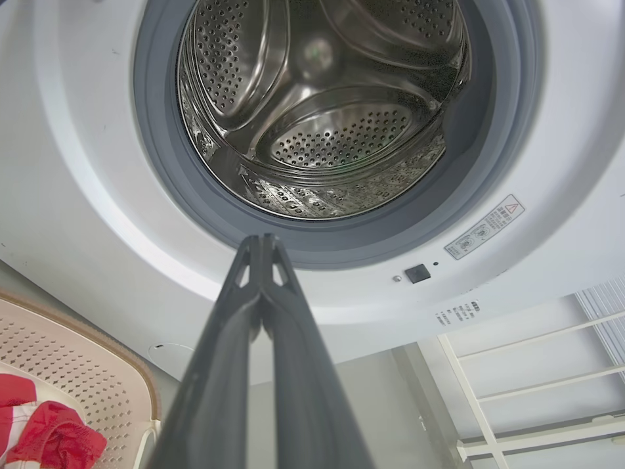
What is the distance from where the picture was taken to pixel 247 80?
24.34 inches

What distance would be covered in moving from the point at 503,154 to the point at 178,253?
1.176 ft

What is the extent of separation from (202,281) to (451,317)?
0.308 meters

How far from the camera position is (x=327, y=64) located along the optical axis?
0.599 metres

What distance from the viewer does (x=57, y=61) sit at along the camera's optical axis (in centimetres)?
25.1

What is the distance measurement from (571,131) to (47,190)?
50.4 centimetres

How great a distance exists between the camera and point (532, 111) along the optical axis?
281 mm

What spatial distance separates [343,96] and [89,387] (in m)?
0.641

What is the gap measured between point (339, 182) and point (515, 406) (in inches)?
80.54

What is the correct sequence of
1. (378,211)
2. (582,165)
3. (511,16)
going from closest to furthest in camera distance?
(511,16), (582,165), (378,211)

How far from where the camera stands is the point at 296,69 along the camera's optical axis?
0.601 meters

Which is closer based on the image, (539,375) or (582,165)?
(582,165)

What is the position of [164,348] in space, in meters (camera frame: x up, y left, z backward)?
(-0.184, 0.237, -0.496)

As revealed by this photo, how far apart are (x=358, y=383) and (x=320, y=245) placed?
0.983m

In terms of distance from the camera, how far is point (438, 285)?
399 millimetres

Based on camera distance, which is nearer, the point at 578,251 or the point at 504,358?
the point at 578,251

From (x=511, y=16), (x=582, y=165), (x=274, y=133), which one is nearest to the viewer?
(x=511, y=16)

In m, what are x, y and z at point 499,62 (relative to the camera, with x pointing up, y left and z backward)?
(0.130, -0.140, -0.257)

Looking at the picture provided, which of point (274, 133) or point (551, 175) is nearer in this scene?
point (551, 175)

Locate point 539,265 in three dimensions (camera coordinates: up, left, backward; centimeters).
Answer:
(-3.1, -22.7, -35.5)

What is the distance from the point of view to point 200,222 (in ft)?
1.179

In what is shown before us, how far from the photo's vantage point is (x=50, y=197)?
0.321 metres

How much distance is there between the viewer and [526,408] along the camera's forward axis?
79.58 inches
